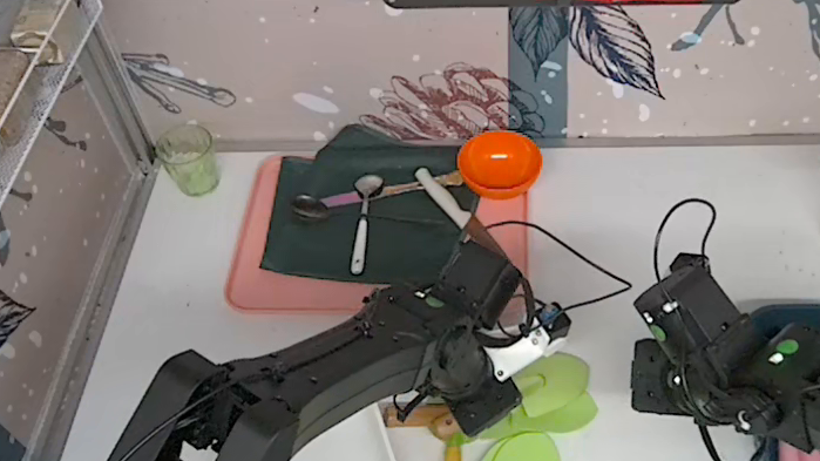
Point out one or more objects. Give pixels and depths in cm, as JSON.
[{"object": "orange plastic bowl", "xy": [495, 162], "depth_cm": 117.1}, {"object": "metal spoon white handle", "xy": [367, 187], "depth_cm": 117.1}, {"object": "small green glass cup", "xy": [190, 149], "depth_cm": 117.9}, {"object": "iridescent spoon", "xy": [309, 205], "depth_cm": 114.4}]
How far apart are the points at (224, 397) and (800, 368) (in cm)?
39.0
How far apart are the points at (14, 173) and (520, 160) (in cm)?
59.7
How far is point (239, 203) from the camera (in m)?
1.170
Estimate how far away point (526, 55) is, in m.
1.189
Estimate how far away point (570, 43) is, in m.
1.176
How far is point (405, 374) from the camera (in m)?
0.636
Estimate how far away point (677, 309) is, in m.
0.664
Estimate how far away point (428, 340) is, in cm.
65.5
